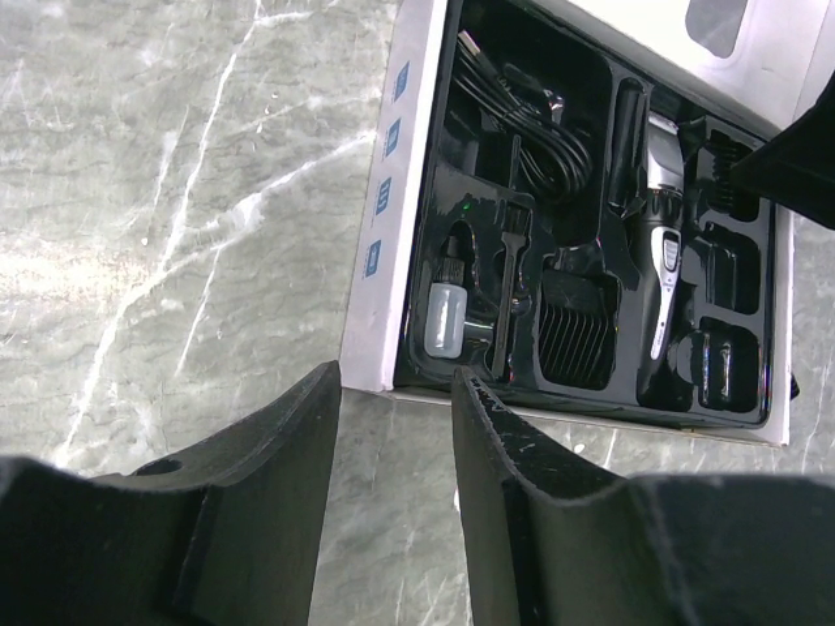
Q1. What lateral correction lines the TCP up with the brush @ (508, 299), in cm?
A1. Something like 4.8 centimeters to the right.

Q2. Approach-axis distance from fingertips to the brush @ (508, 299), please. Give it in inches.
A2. That'd be 3.0 inches.

